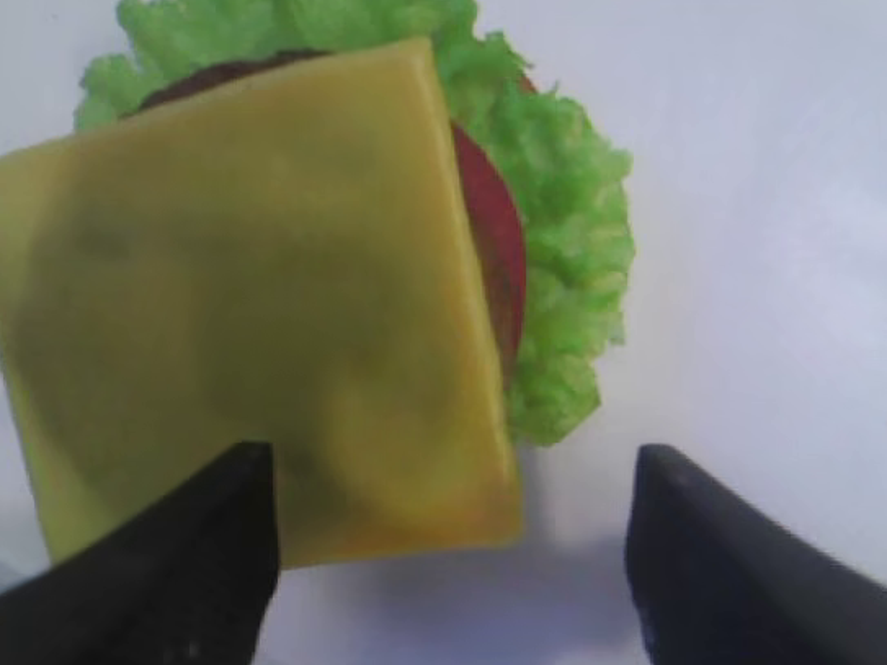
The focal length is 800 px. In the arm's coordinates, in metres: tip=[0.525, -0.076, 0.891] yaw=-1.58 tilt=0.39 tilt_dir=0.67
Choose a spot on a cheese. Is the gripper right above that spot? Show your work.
Cheese: pixel (240, 299)
Where the gripper would land: (463, 490)
Gap right in the image ≈ -0.039 m
Gap up in the image ≈ 0.031 m
Image right, in the arm's axes = (cos(yaw), sin(yaw)) = (cos(-1.58), sin(-1.58)) = (-0.009, -1.000)
Image up, in the arm's axes = (-sin(yaw), cos(yaw)) = (1.000, -0.009)
Move = gap right * image right + gap up * image up = -0.039 * (-0.009, -1.000) + 0.031 * (1.000, -0.009) = (0.031, 0.039) m
Target = tip + move = (0.525, -0.076) + (0.031, 0.039) = (0.556, -0.037) m
Length of the move = sqrt(0.031^2 + 0.039^2) = 0.050 m
Lined up (within 0.02 m)? 0.050 >= 0.02, so no
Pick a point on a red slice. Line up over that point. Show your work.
Red slice: pixel (499, 250)
Where the gripper would land: (463, 490)
Gap right in the image ≈ 0.003 m
Gap up in the image ≈ 0.039 m
Image right, in the arm's axes = (cos(yaw), sin(yaw)) = (cos(-1.58), sin(-1.58)) = (-0.009, -1.000)
Image up, in the arm's axes = (-sin(yaw), cos(yaw)) = (1.000, -0.009)
Move = gap right * image right + gap up * image up = 0.003 * (-0.009, -1.000) + 0.039 * (1.000, -0.009) = (0.039, -0.003) m
Target = tip + move = (0.525, -0.076) + (0.039, -0.003) = (0.564, -0.079) m
Length of the move = sqrt(0.039^2 + (-0.003)^2) = 0.039 m
Lined up before the move (within 0.02 m)? 0.039 >= 0.02, so no
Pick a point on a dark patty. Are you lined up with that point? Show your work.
Dark patty: pixel (224, 74)
Where the gripper would land: (463, 490)
Gap right in the image ≈ -0.045 m
Gap up in the image ≈ 0.069 m
Image right, in the arm's axes = (cos(yaw), sin(yaw)) = (cos(-1.58), sin(-1.58)) = (-0.009, -1.000)
Image up, in the arm's axes = (-sin(yaw), cos(yaw)) = (1.000, -0.009)
Move = gap right * image right + gap up * image up = -0.045 * (-0.009, -1.000) + 0.069 * (1.000, -0.009) = (0.069, 0.044) m
Target = tip + move = (0.525, -0.076) + (0.069, 0.044) = (0.594, -0.032) m
Length of the move = sqrt(0.069^2 + 0.044^2) = 0.082 m
Lined up (within 0.02 m)? 0.082 >= 0.02, so no
